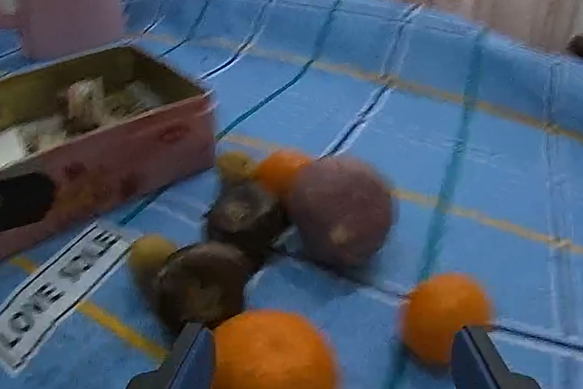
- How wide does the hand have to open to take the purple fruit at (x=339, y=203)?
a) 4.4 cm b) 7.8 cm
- a) 4.4 cm
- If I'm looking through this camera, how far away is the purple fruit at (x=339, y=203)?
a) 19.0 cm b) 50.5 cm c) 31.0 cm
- a) 19.0 cm
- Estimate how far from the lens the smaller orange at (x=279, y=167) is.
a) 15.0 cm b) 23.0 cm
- b) 23.0 cm
